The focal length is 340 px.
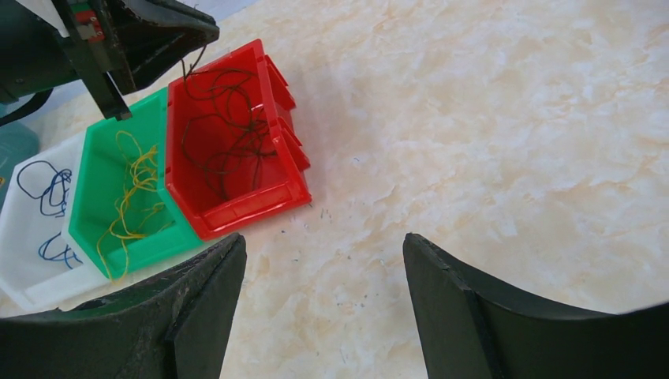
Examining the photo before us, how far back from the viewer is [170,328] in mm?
79

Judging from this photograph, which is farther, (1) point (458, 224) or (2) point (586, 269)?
(1) point (458, 224)

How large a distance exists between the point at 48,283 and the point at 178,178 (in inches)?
8.16

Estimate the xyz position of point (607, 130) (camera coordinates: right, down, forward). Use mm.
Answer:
(221, -50, 273)

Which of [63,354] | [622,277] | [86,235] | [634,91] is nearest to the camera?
[63,354]

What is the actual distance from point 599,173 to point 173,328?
0.308m

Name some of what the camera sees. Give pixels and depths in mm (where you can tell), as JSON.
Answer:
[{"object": "thin dark strand", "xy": [185, 73]}, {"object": "green bin", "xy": [78, 229], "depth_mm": 340}, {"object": "white bin", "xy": [24, 277], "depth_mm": 385}]

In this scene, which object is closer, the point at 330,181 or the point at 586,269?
the point at 586,269

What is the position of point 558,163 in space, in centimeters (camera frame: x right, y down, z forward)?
(18.3, -2.3, 27.6)

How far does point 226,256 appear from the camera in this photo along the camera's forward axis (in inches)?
4.75

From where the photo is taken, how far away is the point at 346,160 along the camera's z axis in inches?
13.86

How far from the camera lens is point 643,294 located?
223mm

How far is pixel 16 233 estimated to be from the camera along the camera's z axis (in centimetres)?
39.6

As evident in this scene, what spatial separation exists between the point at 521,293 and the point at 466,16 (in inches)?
14.90

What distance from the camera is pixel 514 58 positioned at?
0.331m

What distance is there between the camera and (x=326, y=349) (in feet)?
0.927

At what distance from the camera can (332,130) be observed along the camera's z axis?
0.375 metres
